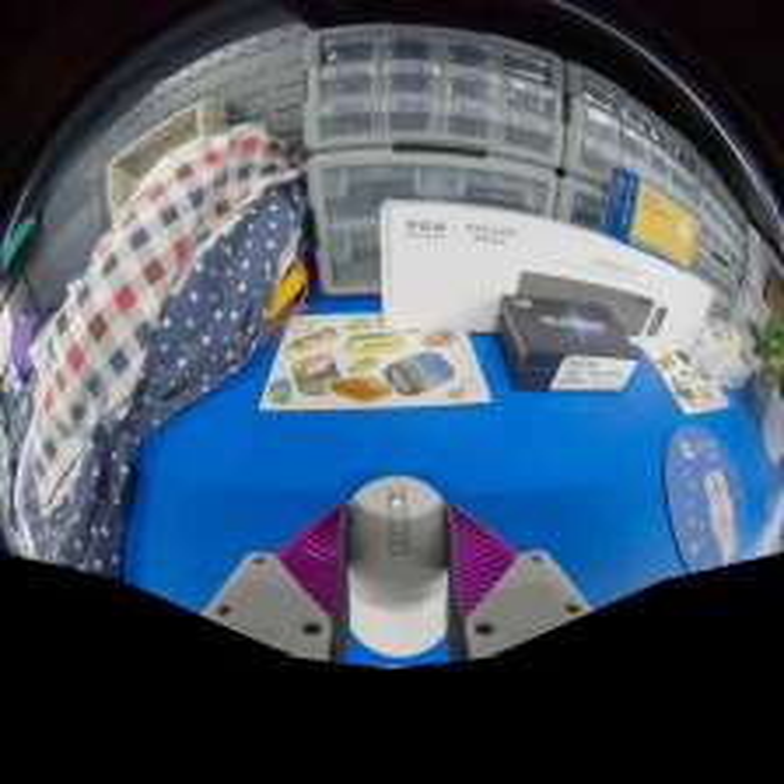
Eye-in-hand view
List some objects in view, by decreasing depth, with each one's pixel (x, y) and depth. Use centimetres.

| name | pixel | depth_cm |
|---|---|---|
| sticker sheet | [323, 362] | 30.2 |
| gray plastic drawer organizer | [348, 194] | 27.9 |
| gray plastic drawer organizer | [579, 201] | 25.7 |
| black box | [544, 344] | 24.3 |

